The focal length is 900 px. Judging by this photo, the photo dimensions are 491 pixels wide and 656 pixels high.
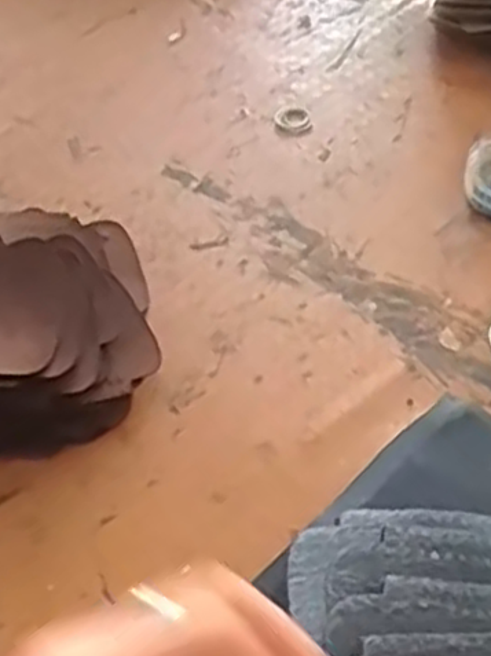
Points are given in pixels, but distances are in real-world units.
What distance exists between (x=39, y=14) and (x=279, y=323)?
1.367 ft

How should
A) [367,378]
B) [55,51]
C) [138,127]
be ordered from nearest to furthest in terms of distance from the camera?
[367,378] < [138,127] < [55,51]

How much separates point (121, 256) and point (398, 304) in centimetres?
18.5

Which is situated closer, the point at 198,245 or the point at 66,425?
the point at 66,425

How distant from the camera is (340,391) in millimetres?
526

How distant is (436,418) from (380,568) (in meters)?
0.11

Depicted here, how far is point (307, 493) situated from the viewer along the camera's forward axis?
48.9cm

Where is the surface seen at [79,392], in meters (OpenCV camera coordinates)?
(-0.091, 0.035, 0.507)

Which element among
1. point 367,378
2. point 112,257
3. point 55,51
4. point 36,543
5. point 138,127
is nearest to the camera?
point 36,543

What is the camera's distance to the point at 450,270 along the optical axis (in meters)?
0.58

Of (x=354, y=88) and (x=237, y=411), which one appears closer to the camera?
(x=237, y=411)

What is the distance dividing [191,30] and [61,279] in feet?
1.14

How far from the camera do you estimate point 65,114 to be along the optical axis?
27.92 inches

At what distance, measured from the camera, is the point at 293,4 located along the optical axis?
2.599ft

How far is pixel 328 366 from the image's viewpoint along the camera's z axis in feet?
1.77

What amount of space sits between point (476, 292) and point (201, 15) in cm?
38.6

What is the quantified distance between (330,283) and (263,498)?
15.7 cm

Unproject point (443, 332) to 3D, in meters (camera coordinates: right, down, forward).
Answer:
(0.122, 0.003, 0.548)

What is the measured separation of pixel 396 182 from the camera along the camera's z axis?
2.105 feet

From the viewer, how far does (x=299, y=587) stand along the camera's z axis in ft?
1.39

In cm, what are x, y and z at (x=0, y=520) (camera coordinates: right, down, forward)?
(-12.9, 10.1, 49.2)

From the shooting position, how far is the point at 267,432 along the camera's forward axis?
20.21 inches

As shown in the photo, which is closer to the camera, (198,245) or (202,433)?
(202,433)
